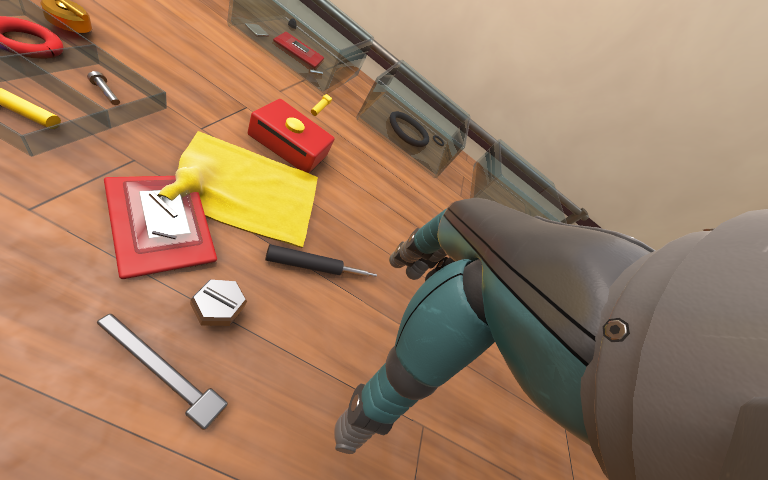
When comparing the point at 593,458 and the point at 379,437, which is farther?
the point at 593,458

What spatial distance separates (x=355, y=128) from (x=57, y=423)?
74.1cm

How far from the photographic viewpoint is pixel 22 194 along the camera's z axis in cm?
31.9

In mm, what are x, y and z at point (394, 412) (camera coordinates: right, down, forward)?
(4, 70, 113)

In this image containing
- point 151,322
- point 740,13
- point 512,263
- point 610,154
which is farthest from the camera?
point 610,154

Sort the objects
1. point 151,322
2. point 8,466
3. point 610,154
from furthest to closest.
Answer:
point 610,154 → point 151,322 → point 8,466

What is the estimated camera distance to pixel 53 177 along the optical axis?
344 mm

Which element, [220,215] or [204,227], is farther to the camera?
[220,215]

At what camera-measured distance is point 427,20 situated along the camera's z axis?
1.110 meters

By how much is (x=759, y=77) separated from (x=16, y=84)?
1924 mm

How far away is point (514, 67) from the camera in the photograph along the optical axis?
1.128 metres

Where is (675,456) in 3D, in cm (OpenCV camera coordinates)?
(3.4, 2.6, 3.3)

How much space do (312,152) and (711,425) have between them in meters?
0.569

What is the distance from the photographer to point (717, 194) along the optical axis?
3.979 feet

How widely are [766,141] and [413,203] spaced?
4.767 feet

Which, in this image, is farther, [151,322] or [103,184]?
[103,184]

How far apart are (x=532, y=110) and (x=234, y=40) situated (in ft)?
3.765

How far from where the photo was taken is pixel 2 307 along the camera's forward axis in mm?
265

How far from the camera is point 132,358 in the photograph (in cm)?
29.2

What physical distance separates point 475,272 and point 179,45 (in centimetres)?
80.7

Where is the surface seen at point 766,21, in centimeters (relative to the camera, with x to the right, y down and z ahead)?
(120.9, -69.1, 87.3)

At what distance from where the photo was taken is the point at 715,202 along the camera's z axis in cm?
123.5

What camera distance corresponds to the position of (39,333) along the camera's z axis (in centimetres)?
26.8
